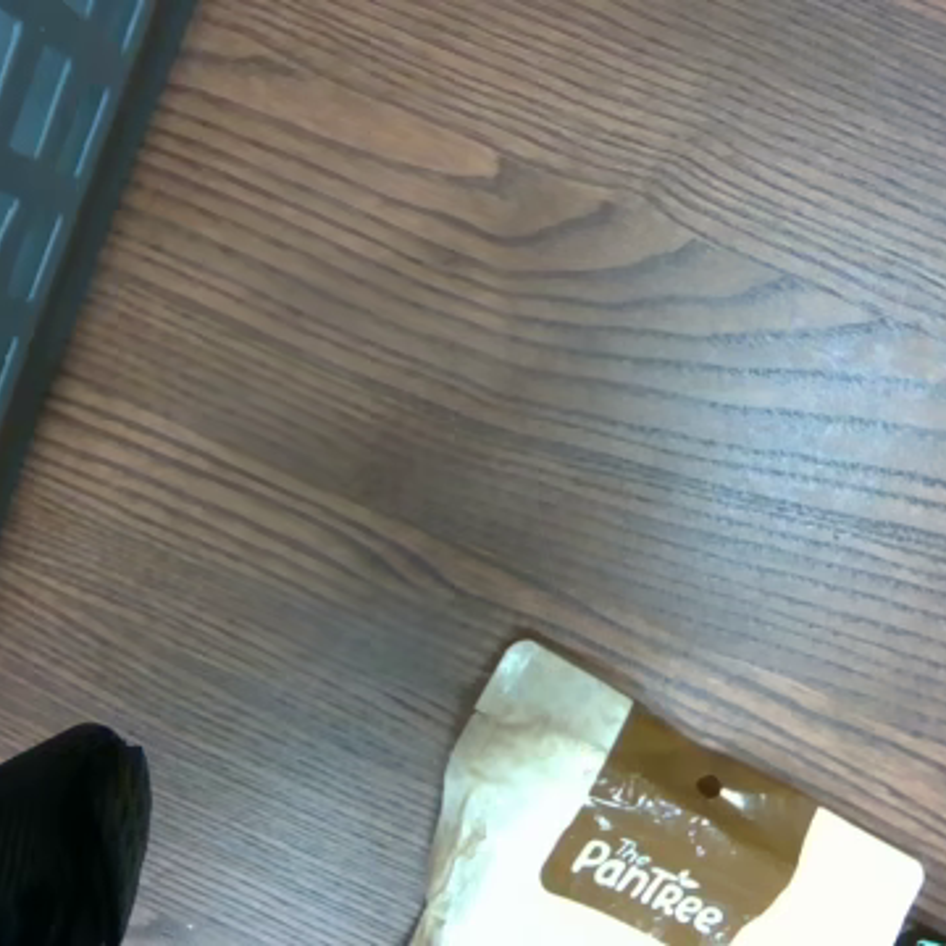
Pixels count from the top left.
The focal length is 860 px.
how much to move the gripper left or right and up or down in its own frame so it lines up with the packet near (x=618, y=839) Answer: 2.3 cm right, then 14.4 cm down
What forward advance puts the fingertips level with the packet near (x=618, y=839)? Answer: 11.6 cm
